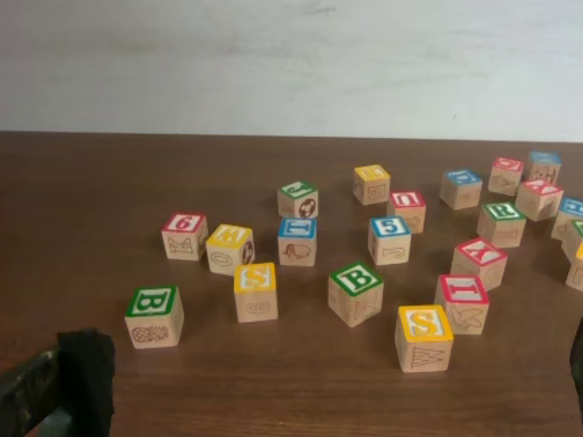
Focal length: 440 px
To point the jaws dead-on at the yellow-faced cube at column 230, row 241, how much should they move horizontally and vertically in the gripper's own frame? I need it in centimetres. left: 8.2; down: 12.2
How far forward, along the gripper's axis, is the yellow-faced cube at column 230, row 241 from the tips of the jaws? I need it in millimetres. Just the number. 237
